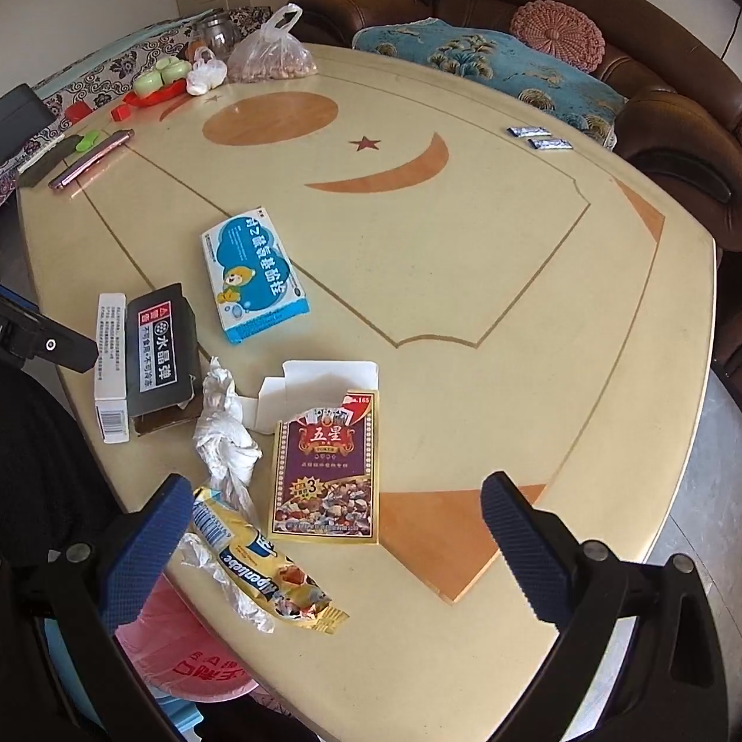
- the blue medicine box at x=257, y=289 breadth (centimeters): 6.1
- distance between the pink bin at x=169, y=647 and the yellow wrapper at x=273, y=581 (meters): 0.417
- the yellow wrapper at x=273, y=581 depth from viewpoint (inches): 6.3
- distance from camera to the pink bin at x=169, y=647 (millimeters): 372
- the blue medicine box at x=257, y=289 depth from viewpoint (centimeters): 24.8
